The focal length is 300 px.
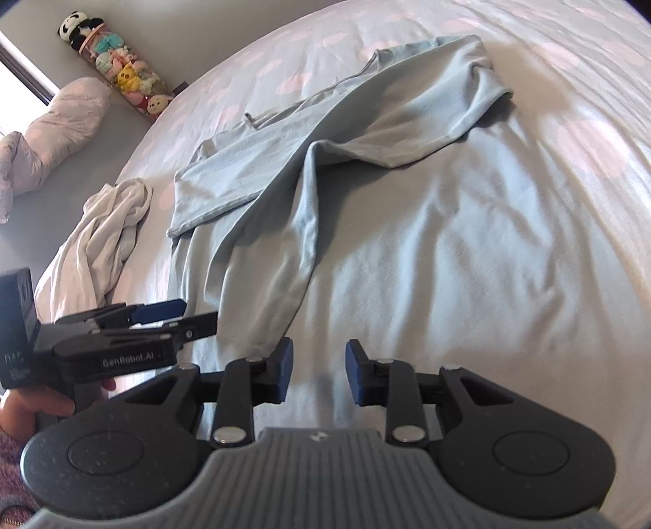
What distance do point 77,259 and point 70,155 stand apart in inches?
57.33

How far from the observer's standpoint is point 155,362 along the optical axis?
16.5 centimetres

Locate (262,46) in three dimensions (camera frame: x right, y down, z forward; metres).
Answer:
(-0.176, -0.691, 0.729)

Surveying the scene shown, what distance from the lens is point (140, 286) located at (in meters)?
0.371

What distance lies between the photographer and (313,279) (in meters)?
0.230

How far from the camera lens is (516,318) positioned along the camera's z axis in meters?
0.147

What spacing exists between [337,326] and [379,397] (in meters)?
0.110

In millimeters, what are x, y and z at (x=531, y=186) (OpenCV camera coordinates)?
(149, -62, 171)

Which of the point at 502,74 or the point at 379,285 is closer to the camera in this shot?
the point at 379,285

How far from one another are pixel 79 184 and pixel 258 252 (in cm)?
175.7

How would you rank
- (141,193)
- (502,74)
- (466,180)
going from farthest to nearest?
(141,193) → (502,74) → (466,180)

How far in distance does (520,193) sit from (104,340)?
0.974ft

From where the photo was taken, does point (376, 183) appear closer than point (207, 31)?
Yes

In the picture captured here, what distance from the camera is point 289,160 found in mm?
249

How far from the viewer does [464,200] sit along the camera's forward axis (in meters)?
0.199

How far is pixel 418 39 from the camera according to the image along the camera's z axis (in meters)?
0.350

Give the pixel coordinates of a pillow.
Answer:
[61, 130]

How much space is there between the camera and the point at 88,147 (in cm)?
132.9
